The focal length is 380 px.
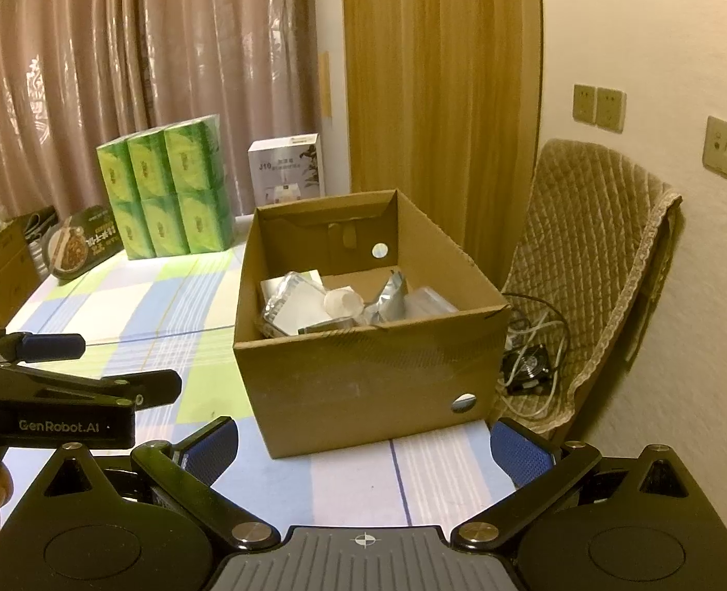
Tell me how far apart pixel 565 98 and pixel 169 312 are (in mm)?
955

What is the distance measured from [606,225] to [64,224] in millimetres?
1113

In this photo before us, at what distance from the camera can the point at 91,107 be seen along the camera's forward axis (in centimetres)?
126.0

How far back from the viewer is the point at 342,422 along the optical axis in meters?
0.312

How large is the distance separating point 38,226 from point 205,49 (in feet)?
3.441

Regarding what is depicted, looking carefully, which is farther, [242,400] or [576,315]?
[576,315]

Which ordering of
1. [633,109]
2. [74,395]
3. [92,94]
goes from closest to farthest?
[74,395] < [633,109] < [92,94]

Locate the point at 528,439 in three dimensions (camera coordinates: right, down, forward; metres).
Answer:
(0.047, 0.040, 0.098)

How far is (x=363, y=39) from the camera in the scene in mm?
726

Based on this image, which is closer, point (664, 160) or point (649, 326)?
point (664, 160)

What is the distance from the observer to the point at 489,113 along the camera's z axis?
859mm

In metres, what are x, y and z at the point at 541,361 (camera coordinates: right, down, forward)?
(0.398, 0.142, 0.797)

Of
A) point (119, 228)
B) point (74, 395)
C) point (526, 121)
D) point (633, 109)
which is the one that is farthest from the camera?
point (526, 121)

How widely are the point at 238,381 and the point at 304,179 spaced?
44.7 cm

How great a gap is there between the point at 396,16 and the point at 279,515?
3.038 feet

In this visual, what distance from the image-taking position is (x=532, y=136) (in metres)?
0.903

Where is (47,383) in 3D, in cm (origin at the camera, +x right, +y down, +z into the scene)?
(-13.3, 3.3, 12.0)

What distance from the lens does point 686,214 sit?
19.30 inches

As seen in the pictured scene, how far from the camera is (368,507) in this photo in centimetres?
27.8

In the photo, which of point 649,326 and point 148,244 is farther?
point 148,244

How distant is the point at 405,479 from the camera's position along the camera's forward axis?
300 millimetres

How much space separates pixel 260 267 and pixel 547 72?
33.90 inches

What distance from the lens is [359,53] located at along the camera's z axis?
743 mm
